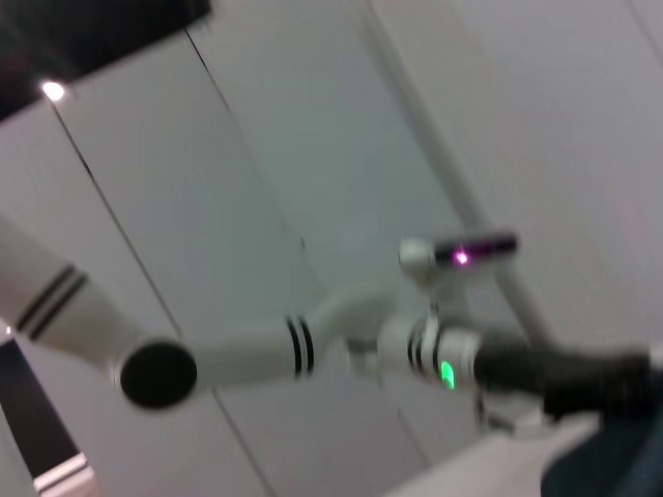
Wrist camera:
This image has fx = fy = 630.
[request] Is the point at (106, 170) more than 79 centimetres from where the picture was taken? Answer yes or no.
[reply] yes
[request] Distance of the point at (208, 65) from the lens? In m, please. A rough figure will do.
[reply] ~1.50 metres
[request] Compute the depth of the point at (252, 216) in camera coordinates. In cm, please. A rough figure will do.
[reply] ~151 centimetres
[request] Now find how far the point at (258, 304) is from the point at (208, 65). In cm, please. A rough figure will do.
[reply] ~59 centimetres
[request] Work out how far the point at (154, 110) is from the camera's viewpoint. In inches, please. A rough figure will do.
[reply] ~60 inches
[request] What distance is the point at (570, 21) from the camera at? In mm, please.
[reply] ~785 millimetres
